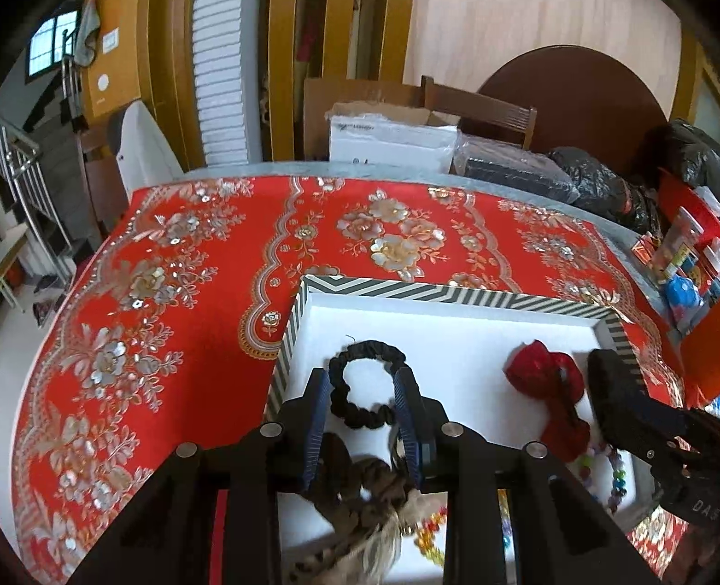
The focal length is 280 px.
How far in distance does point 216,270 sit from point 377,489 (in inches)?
9.77

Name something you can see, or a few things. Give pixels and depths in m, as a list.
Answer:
- black scrunchie [366,383]: 0.195 m
- desk [179,271]: 0.263 m

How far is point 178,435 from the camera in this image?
0.15 metres

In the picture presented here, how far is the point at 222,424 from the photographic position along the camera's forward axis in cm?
16.6

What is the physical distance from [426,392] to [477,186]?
1.360ft

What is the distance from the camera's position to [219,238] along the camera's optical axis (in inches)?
11.95

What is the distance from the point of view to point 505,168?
19.54 inches

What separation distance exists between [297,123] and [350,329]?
87.4 cm

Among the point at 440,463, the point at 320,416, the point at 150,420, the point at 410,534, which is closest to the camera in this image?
the point at 440,463

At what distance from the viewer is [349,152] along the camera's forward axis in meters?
0.52

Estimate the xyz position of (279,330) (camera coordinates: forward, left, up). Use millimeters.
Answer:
(225, 66, -31)

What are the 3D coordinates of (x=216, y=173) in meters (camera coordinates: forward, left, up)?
(0.430, 0.257, 0.216)

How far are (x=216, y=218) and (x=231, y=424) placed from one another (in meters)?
0.27

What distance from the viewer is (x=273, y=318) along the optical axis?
23.3 centimetres

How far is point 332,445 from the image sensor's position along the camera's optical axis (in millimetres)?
140

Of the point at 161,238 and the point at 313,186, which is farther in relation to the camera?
the point at 313,186

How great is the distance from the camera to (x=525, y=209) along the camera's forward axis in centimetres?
41.3

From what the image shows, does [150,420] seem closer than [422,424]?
No
